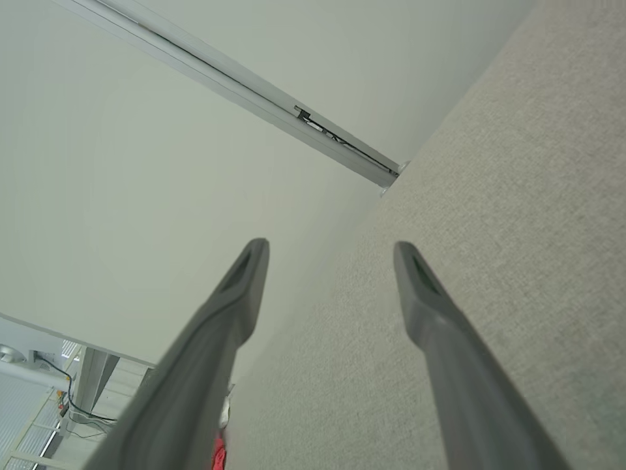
Input: Is the spot at pixel (471,351) in front of the spot at pixel (310,426), as seen from the camera?
A) Yes B) No
Output: A) Yes
Input: How far from the camera would you say the spot at pixel (508,160) is?
A) 0.487 metres B) 0.233 metres C) 0.112 metres D) 0.053 metres
Output: B) 0.233 metres
Input: From where this photo was taken, how far away is the spot at pixel (405,424)?
A) 0.210 metres B) 0.145 metres C) 0.305 metres D) 0.441 metres
Output: A) 0.210 metres
